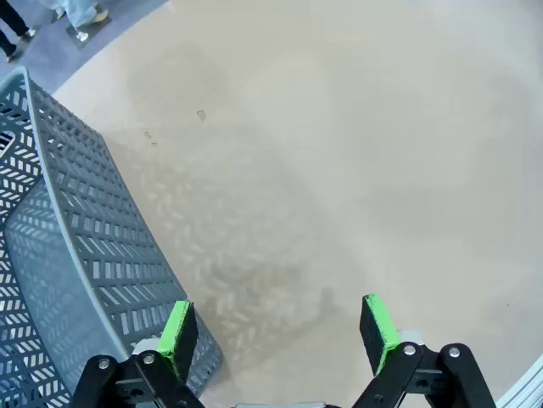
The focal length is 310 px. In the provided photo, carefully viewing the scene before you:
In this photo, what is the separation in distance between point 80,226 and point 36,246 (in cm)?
20.3

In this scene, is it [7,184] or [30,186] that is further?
[30,186]

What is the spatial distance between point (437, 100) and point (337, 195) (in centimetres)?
14.0

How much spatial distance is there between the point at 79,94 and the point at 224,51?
0.194 meters

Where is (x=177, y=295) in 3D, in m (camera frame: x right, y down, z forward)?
(-0.077, 0.074, 0.241)

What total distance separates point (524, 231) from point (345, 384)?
0.219 metres

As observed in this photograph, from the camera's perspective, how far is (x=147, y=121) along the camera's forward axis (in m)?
0.290

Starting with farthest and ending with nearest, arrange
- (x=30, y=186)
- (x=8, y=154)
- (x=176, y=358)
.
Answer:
(x=30, y=186), (x=8, y=154), (x=176, y=358)

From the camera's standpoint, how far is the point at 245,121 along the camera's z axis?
10.79 inches

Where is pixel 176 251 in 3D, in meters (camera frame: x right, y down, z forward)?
(-0.083, 0.040, 0.263)

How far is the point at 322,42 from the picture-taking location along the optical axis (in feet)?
0.914

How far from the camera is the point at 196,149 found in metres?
0.276

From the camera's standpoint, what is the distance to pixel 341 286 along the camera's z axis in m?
0.239

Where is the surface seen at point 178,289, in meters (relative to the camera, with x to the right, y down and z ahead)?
(-0.079, 0.071, 0.249)

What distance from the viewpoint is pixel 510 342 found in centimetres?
20.5

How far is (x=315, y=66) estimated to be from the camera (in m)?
0.275

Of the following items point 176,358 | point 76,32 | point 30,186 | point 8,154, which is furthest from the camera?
point 76,32

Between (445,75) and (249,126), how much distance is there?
0.676ft

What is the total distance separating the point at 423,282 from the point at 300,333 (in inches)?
4.38

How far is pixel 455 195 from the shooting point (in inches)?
9.34

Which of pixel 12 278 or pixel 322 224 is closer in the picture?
pixel 322 224

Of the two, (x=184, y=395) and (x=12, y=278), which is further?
(x=12, y=278)

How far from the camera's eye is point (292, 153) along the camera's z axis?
263 mm
